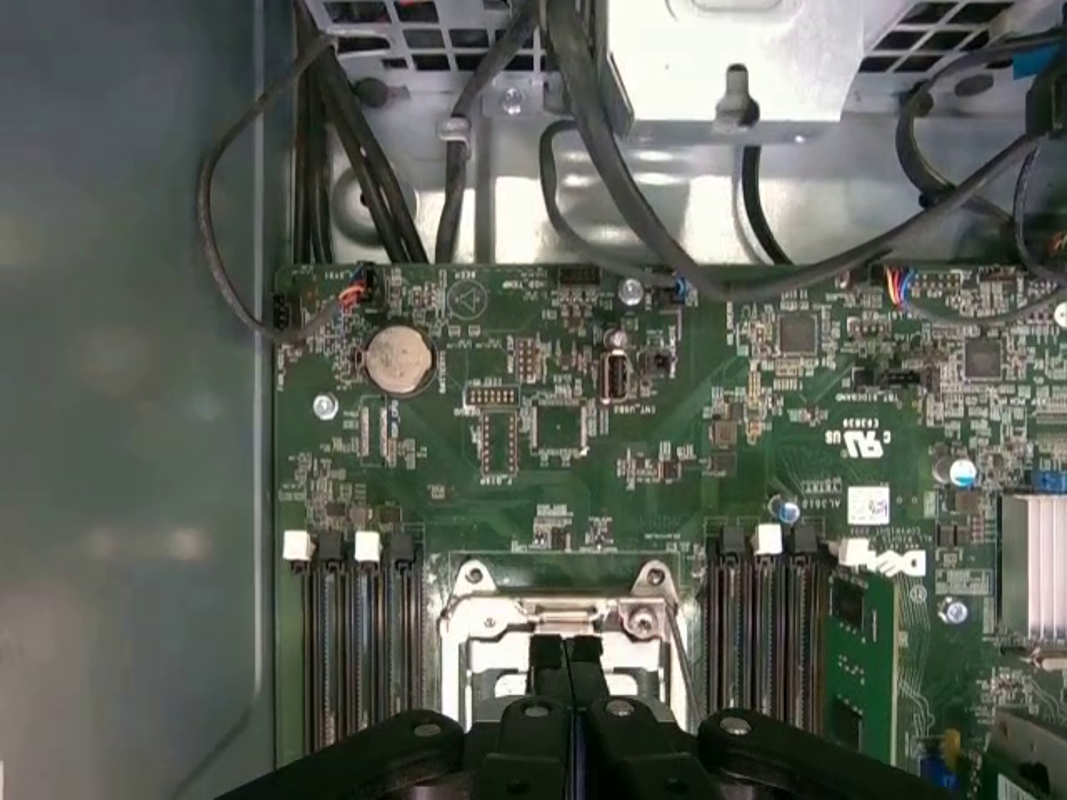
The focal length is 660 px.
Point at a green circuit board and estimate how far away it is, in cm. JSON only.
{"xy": [576, 432], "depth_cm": 20.4}
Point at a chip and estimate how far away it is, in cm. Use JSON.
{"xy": [797, 329], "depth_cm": 20.4}
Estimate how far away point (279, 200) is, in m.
0.210
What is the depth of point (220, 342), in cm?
17.7
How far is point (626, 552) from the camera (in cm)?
20.4
